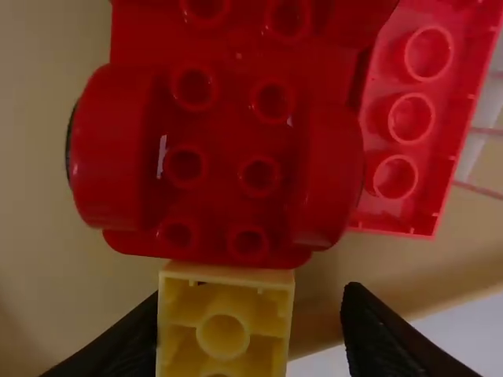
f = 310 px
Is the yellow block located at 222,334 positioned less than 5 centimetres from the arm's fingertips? Yep.
